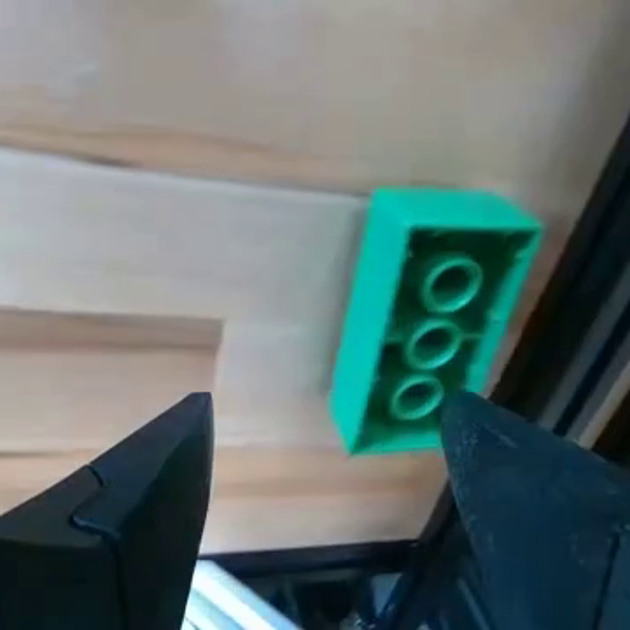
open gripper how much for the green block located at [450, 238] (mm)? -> 37
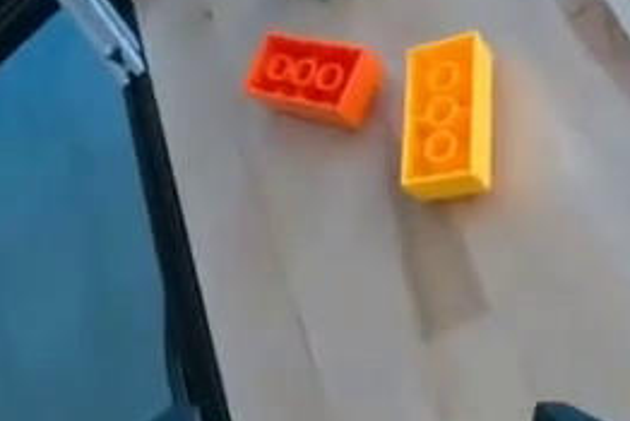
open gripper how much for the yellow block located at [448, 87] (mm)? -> 36
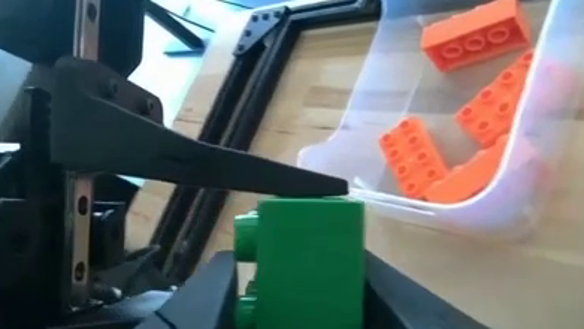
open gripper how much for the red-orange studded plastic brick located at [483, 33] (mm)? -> 38
